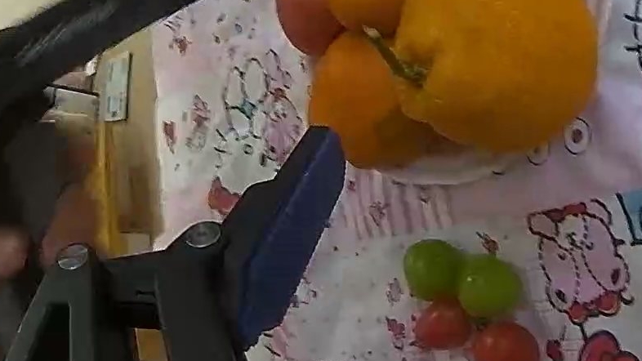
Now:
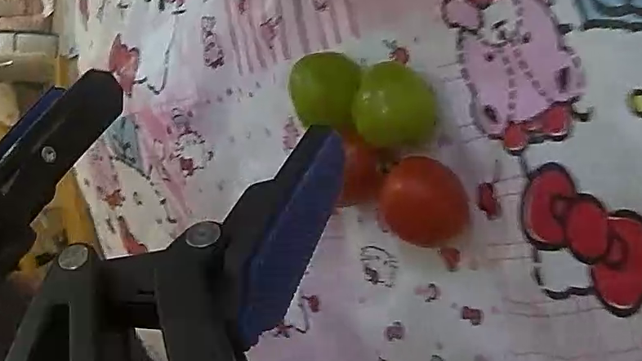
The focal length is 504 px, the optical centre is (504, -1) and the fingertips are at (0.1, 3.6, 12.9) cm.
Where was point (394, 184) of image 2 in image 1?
[486, 339]
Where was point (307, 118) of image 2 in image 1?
[414, 288]
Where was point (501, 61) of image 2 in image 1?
[571, 260]
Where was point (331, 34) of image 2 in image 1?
[432, 222]
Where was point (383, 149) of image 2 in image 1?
[480, 317]
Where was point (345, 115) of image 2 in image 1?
[450, 291]
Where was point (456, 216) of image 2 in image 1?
[529, 360]
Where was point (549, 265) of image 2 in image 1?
out of view
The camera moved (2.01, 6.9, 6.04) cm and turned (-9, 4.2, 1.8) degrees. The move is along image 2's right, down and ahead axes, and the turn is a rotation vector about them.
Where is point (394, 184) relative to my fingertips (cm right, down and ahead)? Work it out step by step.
Match in image 1: (486, 339)
Lens distortion: too large to triangulate
Depth by eye ≈ 16.9 cm
Right of the camera ≈ -3.9 cm
Down from the camera ≈ 6.6 cm
Offset = (right, down, depth) - fingertips = (-3.9, 6.6, 16.9) - (0.1, 3.6, 12.9) = (-4.0, 3.0, 4.0) cm
Between the fingers? no
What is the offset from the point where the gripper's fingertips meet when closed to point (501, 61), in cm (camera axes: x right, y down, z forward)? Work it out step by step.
Match in image 1: (571, 260)
Lens distortion: too large to triangulate
Depth by eye ≈ 18.2 cm
Right of the camera = (x - centre x) * depth / focal length = (501 - 504) * 18.2 / 504 = -0.1 cm
Down from the camera = (y - centre y) * depth / focal length = (61 - (-1)) * 18.2 / 504 = 2.2 cm
Offset = (right, down, depth) - fingertips = (-0.1, 2.2, 18.2) - (0.1, 3.6, 12.9) = (-0.2, -1.4, 5.3) cm
Between the fingers? no
